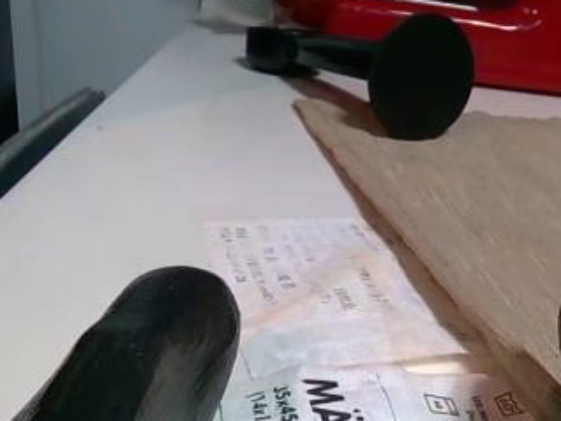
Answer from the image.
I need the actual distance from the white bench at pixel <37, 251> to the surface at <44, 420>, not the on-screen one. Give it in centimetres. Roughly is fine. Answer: That's roughly 11 centimetres.
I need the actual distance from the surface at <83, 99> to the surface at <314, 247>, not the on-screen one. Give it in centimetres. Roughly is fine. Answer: That's roughly 47 centimetres.
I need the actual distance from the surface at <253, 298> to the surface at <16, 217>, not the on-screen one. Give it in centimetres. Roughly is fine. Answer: That's roughly 7 centimetres.
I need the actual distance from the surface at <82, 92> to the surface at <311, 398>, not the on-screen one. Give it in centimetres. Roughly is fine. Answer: That's roughly 55 centimetres.
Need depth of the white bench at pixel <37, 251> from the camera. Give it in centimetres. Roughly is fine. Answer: Looks like 17 centimetres.
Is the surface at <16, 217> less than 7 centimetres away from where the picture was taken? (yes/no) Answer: no
